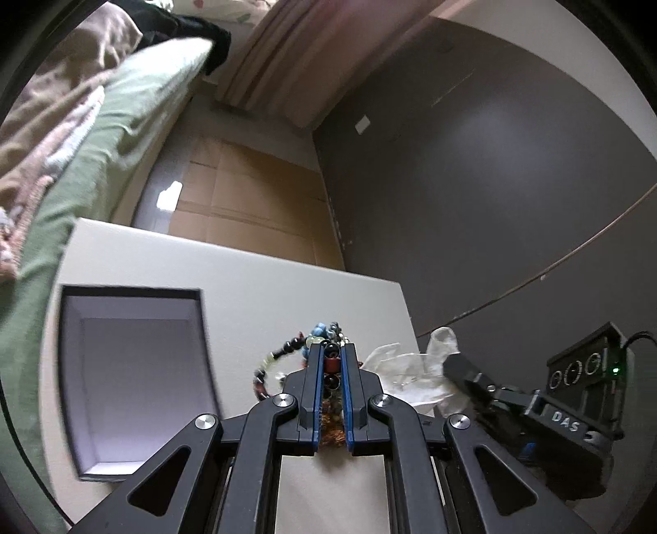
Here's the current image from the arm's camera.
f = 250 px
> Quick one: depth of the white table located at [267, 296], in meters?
0.24 meters
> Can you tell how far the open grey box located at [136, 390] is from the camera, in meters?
0.13 meters
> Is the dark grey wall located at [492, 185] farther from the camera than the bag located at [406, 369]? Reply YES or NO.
YES
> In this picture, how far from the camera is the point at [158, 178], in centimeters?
68 centimeters
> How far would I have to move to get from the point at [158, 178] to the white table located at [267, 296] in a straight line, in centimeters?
79 centimeters
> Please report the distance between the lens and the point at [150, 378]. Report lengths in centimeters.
14 centimeters
